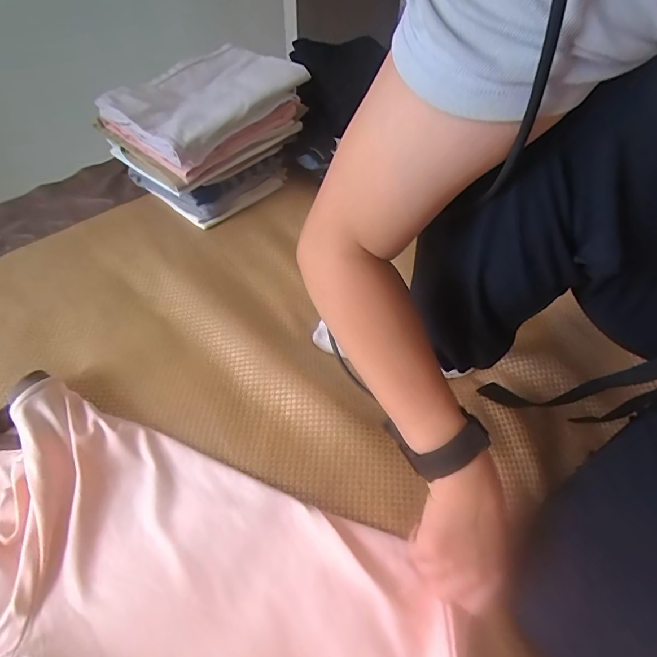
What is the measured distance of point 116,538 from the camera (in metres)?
0.378

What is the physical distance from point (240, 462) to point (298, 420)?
0.250ft

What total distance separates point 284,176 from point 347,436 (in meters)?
0.498

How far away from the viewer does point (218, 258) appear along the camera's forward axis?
0.621 meters

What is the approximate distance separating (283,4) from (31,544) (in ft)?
5.472

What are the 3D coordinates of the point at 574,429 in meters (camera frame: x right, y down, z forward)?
(0.270, 0.111, 0.458)

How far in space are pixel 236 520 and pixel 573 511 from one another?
0.990 ft

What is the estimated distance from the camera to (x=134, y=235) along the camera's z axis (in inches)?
25.30

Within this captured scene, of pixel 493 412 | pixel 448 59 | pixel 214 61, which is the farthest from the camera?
pixel 214 61

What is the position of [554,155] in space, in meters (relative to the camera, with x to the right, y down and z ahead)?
(0.115, -0.088, 0.213)

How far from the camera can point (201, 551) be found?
37.5 centimetres

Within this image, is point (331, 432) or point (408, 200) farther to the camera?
point (331, 432)

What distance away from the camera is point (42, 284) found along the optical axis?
0.577 m

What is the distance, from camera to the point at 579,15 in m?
0.155

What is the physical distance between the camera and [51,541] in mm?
378

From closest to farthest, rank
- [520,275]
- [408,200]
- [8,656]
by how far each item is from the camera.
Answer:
[408,200] → [520,275] → [8,656]

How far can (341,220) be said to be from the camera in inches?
10.54

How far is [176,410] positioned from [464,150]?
0.398m

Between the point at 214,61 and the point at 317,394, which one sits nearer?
the point at 317,394

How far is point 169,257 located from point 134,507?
358 millimetres

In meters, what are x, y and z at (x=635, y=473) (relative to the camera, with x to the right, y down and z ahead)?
(0.259, 0.123, 0.353)

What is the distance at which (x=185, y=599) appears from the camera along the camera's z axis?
35.3cm

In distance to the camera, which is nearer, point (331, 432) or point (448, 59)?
point (448, 59)
